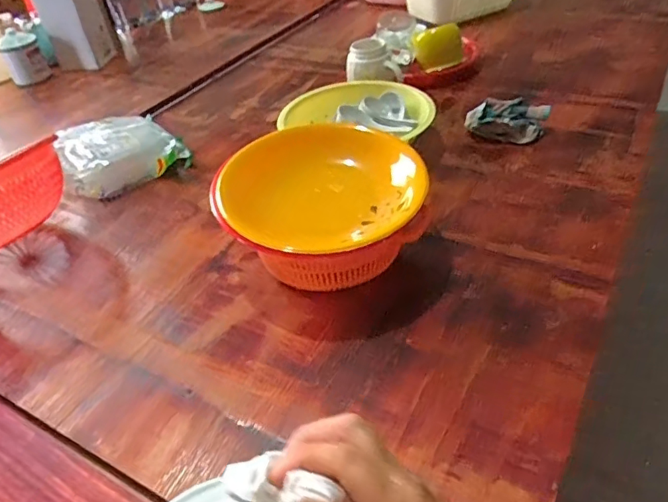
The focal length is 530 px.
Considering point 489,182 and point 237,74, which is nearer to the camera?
point 489,182

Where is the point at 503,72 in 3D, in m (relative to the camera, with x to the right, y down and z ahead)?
(0.381, -0.402, 1.192)

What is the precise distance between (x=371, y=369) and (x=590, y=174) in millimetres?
464

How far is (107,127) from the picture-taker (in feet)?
3.037

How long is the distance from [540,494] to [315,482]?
26.7cm

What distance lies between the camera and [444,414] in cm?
49.9

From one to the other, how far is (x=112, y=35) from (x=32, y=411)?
114.6cm

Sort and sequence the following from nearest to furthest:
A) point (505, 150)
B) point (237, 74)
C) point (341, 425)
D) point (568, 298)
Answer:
point (341, 425), point (568, 298), point (505, 150), point (237, 74)

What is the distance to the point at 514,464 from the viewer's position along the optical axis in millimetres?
459

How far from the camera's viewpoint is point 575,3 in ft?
4.322

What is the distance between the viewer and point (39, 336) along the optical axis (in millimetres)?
652

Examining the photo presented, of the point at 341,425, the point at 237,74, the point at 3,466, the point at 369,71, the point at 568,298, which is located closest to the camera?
the point at 341,425

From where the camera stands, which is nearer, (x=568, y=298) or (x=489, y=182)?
(x=568, y=298)

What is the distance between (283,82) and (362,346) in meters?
0.786

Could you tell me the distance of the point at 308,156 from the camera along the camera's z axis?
657mm

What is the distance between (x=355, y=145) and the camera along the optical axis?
0.674 metres

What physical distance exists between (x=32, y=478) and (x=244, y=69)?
3.206 ft

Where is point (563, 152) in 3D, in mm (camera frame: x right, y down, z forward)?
(353, -151, 814)

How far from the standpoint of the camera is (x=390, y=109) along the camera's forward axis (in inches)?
34.84

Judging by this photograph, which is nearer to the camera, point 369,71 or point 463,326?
point 463,326

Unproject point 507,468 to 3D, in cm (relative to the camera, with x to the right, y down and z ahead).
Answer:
(14.9, 18.7, 45.5)

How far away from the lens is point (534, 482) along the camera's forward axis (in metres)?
0.445

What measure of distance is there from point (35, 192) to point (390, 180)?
0.476 meters
